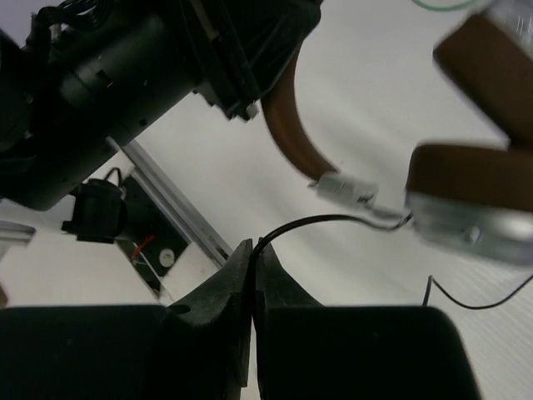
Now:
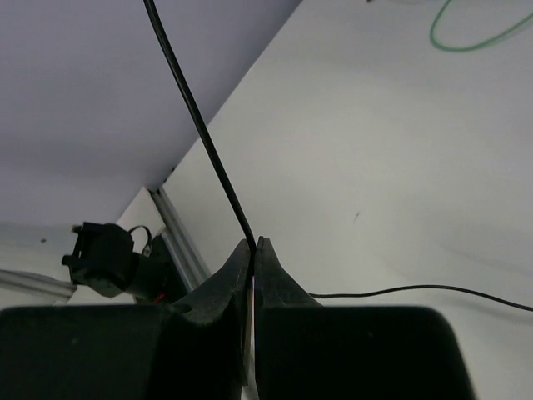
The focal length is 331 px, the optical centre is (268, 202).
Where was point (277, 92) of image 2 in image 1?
hidden
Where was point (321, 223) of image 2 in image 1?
hidden
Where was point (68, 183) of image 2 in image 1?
hidden
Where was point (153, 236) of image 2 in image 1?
[124, 175]
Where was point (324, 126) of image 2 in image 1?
[305, 71]
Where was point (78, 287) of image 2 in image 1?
[38, 229]
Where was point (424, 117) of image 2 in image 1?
[403, 75]
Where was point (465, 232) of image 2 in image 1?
hidden
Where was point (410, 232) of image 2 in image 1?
[391, 180]
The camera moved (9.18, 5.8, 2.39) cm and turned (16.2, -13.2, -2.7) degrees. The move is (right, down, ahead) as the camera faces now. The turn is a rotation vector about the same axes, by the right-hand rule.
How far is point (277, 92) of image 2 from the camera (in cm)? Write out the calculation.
Same point in image 1: hidden, so can't triangulate
Depth by eye ≈ 56.5 cm
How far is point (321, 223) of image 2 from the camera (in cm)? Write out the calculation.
Same point in image 1: hidden, so can't triangulate
Depth by eye ≈ 38.0 cm
